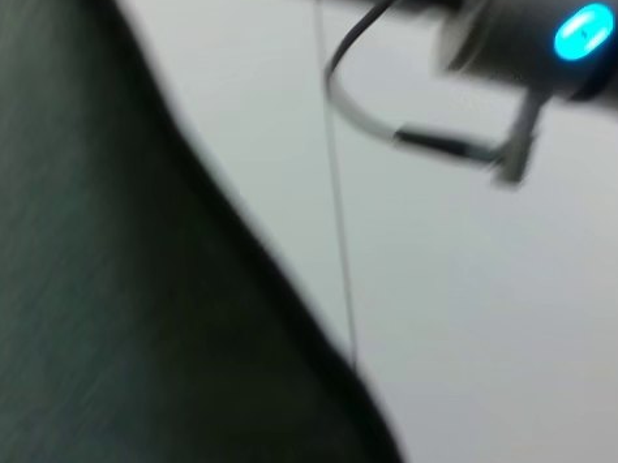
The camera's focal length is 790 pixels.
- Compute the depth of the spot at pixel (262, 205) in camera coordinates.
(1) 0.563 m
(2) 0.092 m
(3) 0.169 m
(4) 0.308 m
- (1) 0.563 m
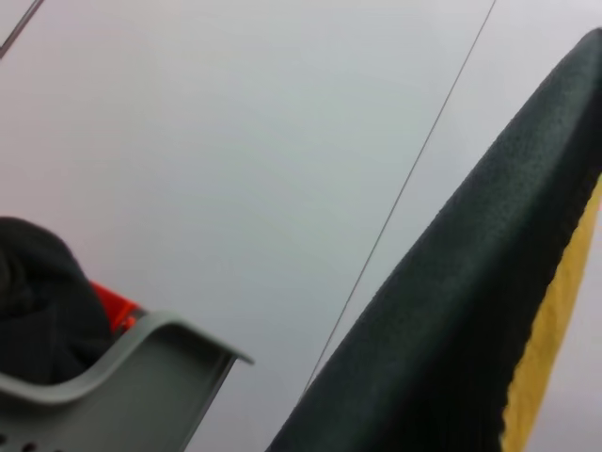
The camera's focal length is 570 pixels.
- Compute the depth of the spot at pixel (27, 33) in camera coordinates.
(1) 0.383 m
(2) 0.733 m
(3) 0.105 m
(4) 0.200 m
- (1) 0.383 m
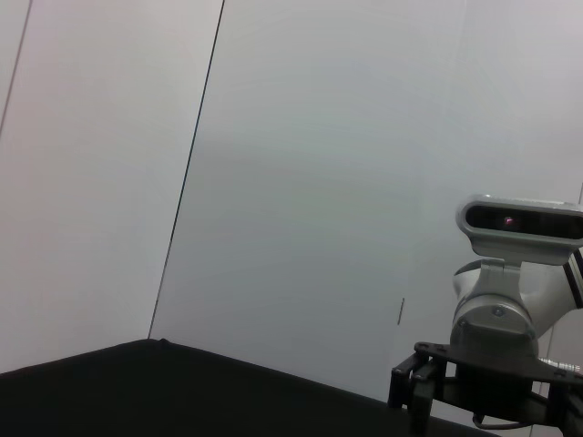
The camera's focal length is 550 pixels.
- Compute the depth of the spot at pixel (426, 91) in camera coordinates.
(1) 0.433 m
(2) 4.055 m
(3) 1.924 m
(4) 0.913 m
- (4) 0.913 m
